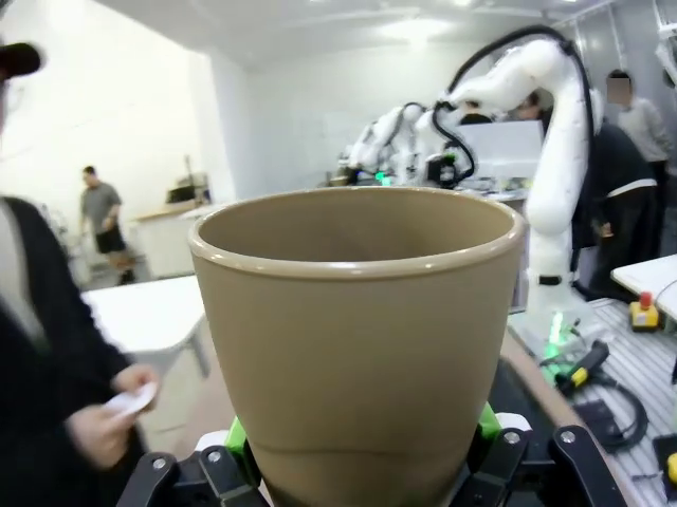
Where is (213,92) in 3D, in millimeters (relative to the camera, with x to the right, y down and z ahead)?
(-1273, -1725, 3570)

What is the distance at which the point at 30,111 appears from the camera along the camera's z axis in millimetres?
3811

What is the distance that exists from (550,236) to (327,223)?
799 millimetres

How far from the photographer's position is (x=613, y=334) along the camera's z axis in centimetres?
81.6

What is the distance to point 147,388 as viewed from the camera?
0.500 meters

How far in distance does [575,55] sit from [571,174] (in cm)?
26.1

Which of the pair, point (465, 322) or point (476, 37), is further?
point (476, 37)

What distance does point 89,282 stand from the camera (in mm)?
4552

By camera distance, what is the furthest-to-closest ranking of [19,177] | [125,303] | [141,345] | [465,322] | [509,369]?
[19,177] > [125,303] > [141,345] > [509,369] > [465,322]

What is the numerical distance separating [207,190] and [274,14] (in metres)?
2.068

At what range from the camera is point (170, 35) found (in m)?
3.103

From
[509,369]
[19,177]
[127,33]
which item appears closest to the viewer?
[509,369]

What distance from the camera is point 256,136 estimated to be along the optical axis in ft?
16.297

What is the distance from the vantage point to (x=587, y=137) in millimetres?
661

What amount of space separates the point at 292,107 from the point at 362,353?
549.0 centimetres

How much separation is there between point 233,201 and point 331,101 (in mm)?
2176

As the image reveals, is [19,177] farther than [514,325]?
Yes

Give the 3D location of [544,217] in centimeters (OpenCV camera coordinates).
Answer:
(43.5, -9.1, 73.0)

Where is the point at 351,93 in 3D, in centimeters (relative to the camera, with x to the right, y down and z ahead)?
(19.8, -230.0, 498.3)

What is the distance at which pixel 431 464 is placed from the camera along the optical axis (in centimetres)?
8.5

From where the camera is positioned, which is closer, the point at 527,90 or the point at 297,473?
the point at 297,473

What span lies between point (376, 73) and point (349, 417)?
547.5cm

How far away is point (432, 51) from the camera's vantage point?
4692 millimetres
